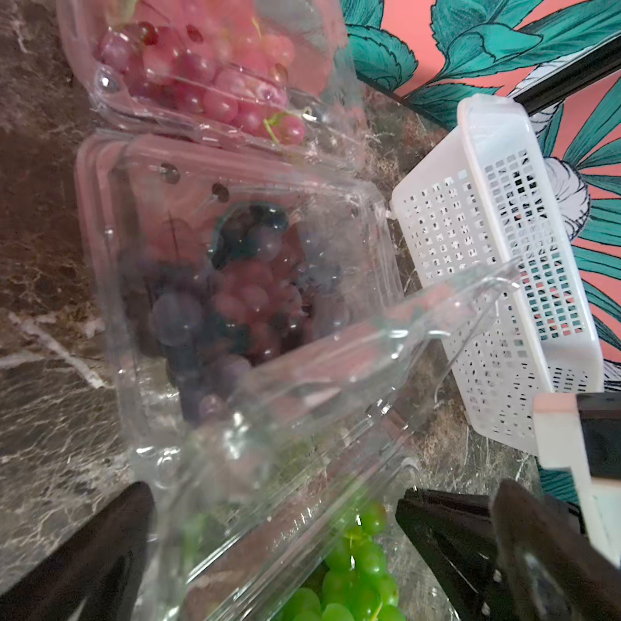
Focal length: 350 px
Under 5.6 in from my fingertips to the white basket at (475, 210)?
Nope

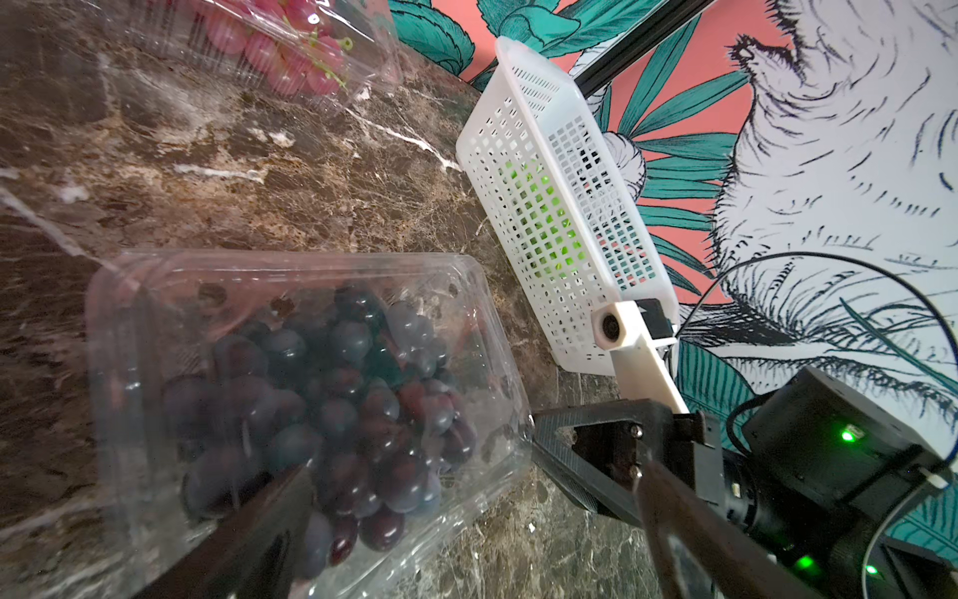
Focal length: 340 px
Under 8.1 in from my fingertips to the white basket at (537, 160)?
Nope

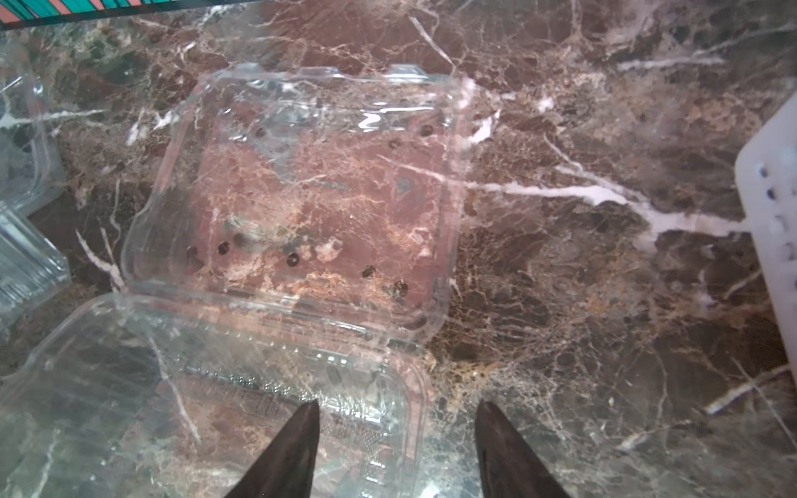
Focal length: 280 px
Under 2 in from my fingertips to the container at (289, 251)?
Nope

